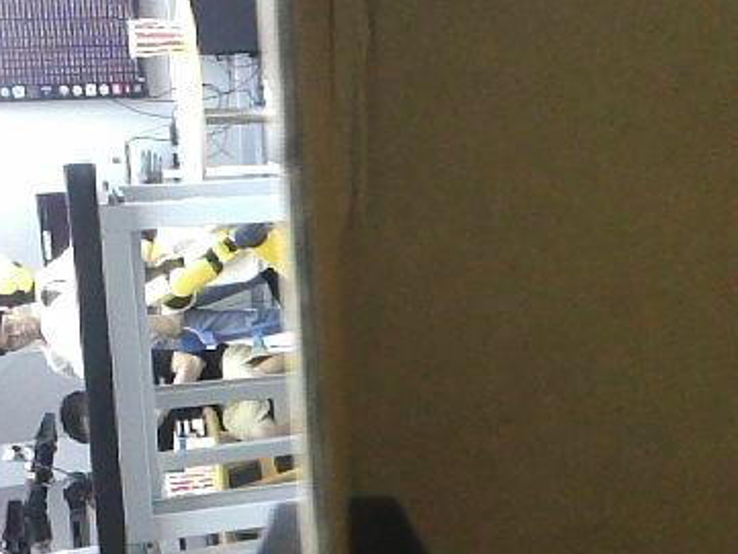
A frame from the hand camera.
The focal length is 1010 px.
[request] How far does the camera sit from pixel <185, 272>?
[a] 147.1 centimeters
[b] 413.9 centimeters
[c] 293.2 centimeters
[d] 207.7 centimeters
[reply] c
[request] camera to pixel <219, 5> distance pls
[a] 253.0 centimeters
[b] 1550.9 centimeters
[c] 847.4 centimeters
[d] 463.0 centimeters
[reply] d
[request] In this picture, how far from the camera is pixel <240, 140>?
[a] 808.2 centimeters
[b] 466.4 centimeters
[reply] b
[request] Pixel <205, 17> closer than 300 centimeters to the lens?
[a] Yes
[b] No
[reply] b
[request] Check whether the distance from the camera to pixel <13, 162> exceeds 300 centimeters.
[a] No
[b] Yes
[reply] b
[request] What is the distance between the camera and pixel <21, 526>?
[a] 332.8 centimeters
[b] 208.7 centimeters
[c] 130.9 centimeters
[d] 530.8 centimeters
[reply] b
